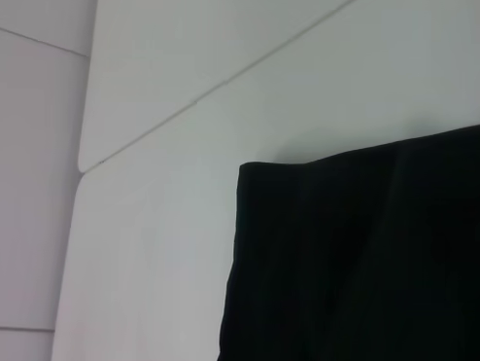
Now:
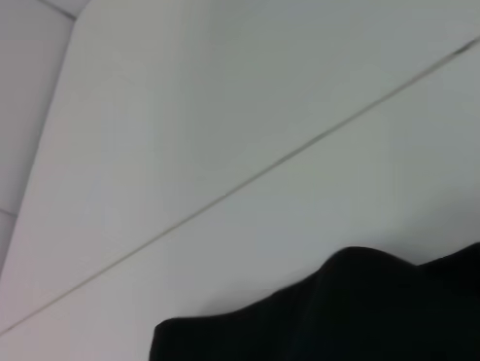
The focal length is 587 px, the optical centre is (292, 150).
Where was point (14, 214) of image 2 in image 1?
[86, 56]
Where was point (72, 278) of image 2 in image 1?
[157, 114]
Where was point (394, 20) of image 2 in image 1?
out of view
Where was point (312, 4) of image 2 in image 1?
out of view
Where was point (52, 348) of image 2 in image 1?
[147, 177]
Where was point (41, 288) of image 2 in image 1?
[127, 124]
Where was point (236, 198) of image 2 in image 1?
[321, 30]
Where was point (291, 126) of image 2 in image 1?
out of view
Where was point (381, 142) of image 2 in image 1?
out of view
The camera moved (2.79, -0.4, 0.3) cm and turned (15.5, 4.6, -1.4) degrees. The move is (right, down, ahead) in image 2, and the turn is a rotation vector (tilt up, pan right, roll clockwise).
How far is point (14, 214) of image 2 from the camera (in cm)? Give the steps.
Same point in image 1: (86, 56)
Lens distortion: small
Without the rotation = (86, 56) rotated by (-15.5, -4.6, 1.4) degrees = (34, 210)
Disparity in x = 34 - 14 = 20 px
Pixels from centre = 34 - 292 = -258 px
Depth = (focal length · move right - pixels from centre · move ahead) / disparity = (587 · 2.79 - (-258) · 0.3) / 20 = (1637.73 - (-77.4)) / 20 = 1715.13 / 20 = 85.8 cm
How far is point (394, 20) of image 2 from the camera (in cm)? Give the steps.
Same point in image 1: out of view, so can't triangulate
Depth by eye ≈ 37.2 cm
